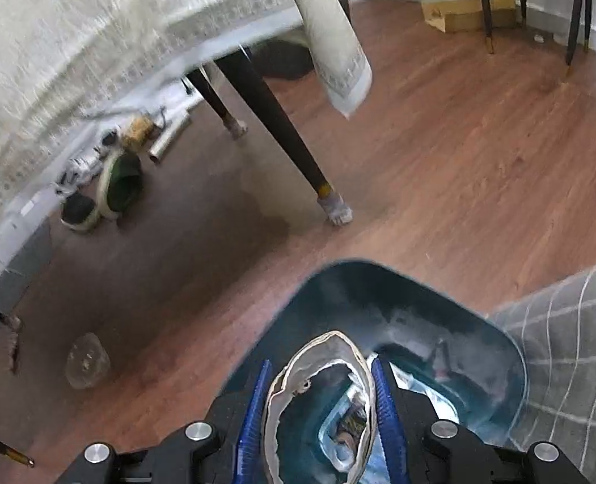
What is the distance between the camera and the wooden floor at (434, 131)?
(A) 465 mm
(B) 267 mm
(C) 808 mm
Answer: C
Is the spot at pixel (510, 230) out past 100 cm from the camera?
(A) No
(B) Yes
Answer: A
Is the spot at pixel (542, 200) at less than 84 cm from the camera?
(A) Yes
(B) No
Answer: A
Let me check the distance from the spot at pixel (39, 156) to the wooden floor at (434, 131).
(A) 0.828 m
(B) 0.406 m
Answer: A
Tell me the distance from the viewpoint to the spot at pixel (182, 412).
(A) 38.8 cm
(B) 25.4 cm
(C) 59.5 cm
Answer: C
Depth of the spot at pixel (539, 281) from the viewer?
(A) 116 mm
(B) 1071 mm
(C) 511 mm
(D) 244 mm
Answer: C
